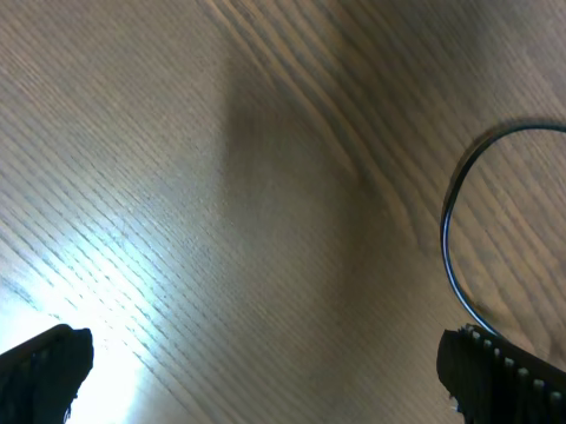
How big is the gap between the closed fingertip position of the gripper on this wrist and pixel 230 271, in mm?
146

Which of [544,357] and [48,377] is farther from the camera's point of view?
[544,357]

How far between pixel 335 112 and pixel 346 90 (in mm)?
15

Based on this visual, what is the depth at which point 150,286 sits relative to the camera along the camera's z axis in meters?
0.230

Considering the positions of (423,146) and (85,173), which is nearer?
(85,173)

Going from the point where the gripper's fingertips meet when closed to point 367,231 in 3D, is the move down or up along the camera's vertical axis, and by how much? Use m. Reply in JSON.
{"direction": "up", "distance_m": 0.021}

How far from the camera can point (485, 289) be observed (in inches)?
10.70

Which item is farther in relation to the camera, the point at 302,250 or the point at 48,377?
the point at 302,250

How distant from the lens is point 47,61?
0.676ft

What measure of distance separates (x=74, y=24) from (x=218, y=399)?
242mm

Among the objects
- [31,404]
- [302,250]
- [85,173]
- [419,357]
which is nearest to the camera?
[31,404]

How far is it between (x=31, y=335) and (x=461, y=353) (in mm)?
235

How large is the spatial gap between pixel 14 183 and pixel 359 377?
0.811 feet

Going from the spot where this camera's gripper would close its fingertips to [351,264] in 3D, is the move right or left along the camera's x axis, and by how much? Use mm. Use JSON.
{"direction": "right", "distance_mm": 49}

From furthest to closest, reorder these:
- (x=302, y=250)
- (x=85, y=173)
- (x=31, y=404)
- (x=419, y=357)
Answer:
(x=419, y=357) → (x=302, y=250) → (x=85, y=173) → (x=31, y=404)

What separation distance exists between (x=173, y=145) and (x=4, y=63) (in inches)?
3.95

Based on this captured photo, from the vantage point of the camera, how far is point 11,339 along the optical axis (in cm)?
21.9

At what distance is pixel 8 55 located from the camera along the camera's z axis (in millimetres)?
202

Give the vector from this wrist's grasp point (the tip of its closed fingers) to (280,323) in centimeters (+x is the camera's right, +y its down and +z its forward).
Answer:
(0.2, 3.8, 15.3)

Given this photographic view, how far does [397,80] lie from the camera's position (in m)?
0.243

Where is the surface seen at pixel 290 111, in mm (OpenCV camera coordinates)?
(4, -61, 233)

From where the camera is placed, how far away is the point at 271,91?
0.230 meters

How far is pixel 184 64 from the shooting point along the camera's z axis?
0.719 feet

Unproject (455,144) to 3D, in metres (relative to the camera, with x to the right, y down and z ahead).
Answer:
(0.113, -0.045, 0.255)

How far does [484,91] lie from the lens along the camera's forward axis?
0.835 feet

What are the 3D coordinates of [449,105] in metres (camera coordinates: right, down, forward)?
(0.108, -0.069, 0.251)

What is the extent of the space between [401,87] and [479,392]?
20.0 cm
